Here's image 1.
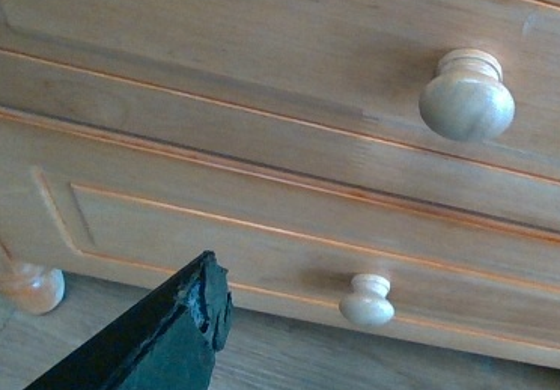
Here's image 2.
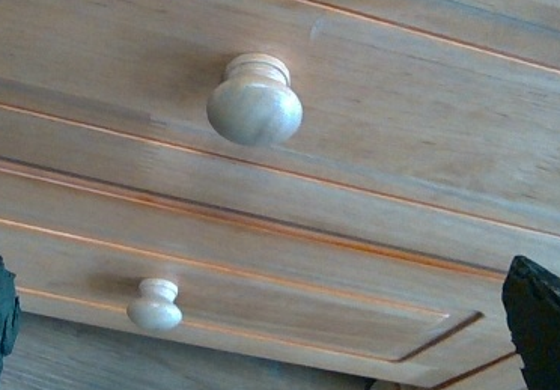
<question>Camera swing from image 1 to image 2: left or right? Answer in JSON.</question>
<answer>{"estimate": "right"}</answer>
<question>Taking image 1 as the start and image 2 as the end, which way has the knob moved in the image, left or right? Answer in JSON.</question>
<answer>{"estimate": "left"}</answer>
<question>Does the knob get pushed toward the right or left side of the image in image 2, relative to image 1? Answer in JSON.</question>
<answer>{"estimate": "left"}</answer>
